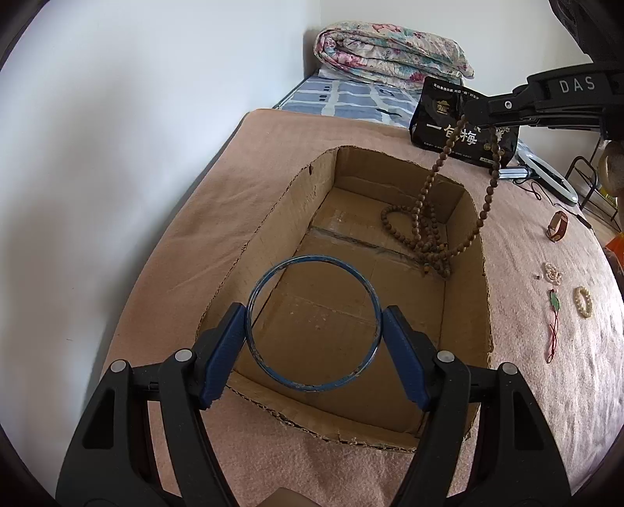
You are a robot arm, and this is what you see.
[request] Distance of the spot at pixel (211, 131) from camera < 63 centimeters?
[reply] Yes.
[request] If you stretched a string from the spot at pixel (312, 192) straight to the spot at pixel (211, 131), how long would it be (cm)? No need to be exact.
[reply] 23 centimeters.
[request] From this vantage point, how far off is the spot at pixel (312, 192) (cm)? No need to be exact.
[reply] 25 centimeters.
